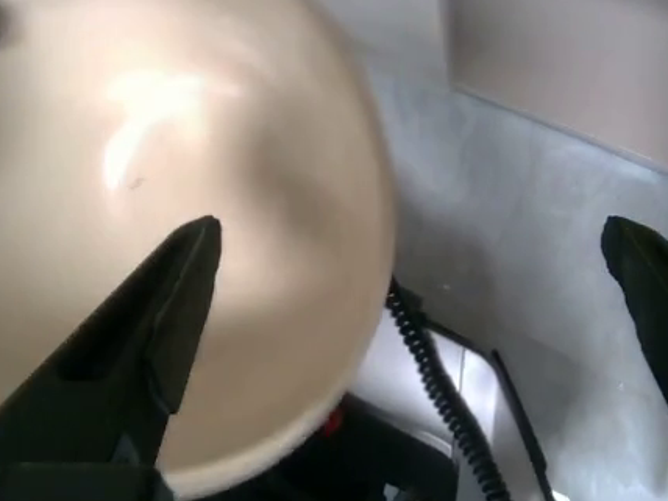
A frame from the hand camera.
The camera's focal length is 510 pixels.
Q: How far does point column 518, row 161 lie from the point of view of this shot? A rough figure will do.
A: 67 cm
